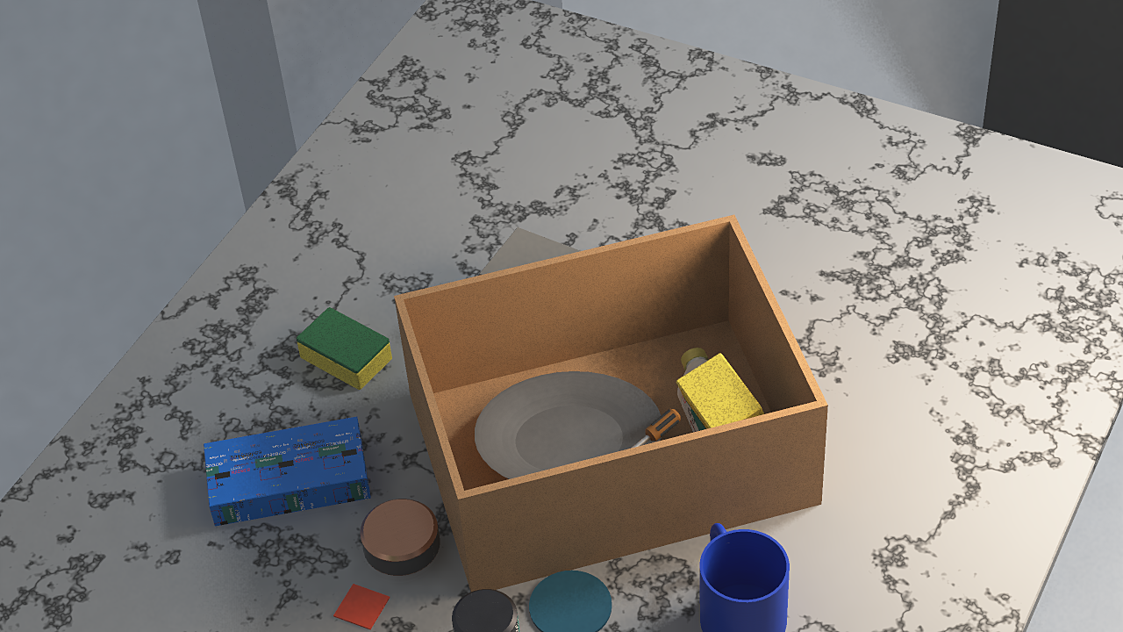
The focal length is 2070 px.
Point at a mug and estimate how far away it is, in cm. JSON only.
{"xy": [743, 578], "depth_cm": 221.2}
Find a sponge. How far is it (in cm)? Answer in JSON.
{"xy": [718, 394], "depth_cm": 226.5}
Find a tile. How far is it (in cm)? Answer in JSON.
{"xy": [361, 606], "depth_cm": 222.9}
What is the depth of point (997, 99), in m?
3.631
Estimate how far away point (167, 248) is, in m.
3.799
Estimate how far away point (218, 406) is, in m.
2.436
